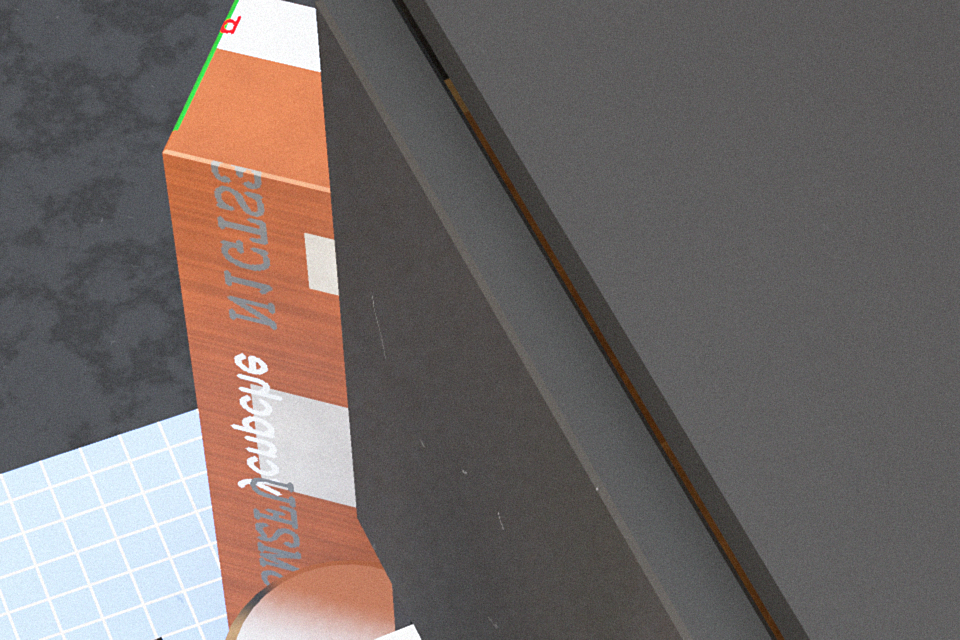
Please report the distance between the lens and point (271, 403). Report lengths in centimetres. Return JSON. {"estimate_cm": 98.0}
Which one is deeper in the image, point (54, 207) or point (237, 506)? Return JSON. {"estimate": "point (54, 207)"}
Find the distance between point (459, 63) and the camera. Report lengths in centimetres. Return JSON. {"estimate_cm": 56.3}
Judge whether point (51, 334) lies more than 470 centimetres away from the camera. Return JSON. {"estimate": false}
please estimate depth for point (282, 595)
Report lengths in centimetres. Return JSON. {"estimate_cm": 95.4}
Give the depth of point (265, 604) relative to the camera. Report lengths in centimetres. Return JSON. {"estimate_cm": 95.2}
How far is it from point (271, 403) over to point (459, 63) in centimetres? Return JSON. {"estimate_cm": 42.5}
